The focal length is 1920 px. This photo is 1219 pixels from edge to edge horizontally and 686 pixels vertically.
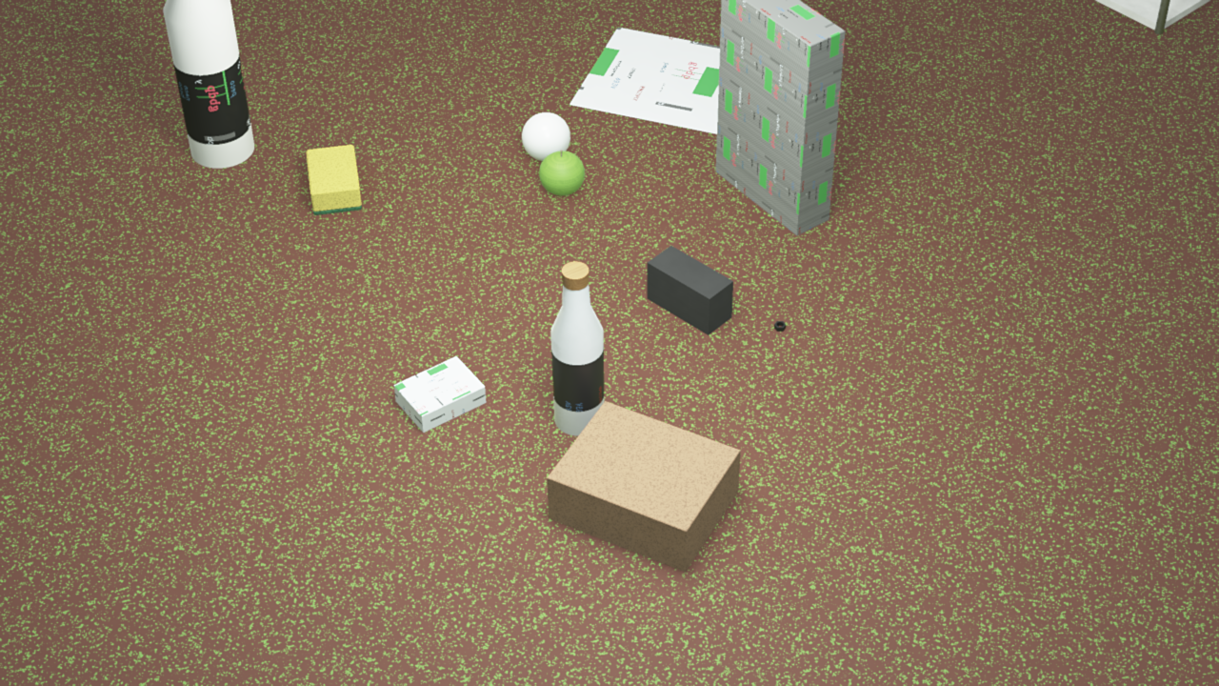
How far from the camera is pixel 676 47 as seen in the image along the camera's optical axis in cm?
286.2

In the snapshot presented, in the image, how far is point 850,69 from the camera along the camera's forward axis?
2816 mm

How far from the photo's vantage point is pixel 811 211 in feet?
8.274

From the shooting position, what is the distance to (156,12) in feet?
9.664

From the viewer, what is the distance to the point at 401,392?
2.282 m

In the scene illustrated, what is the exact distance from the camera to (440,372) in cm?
230.7

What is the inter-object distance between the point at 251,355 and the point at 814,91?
2.529ft

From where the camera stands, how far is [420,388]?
228.7cm

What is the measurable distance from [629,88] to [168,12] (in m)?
0.670

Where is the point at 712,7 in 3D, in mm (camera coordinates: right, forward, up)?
(158, 2942, 515)

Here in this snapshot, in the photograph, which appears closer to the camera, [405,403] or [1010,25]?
[405,403]

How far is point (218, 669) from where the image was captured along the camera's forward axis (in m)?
2.017

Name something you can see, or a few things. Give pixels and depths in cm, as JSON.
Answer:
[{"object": "box", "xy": [440, 393], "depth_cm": 227.9}]

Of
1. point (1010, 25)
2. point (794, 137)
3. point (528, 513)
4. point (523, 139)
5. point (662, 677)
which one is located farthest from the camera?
point (1010, 25)

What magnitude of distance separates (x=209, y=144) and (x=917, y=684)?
49.02 inches

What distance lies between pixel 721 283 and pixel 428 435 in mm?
411

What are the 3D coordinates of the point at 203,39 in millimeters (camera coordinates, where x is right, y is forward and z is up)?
(-532, 2514, 398)

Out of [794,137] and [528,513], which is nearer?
[528,513]
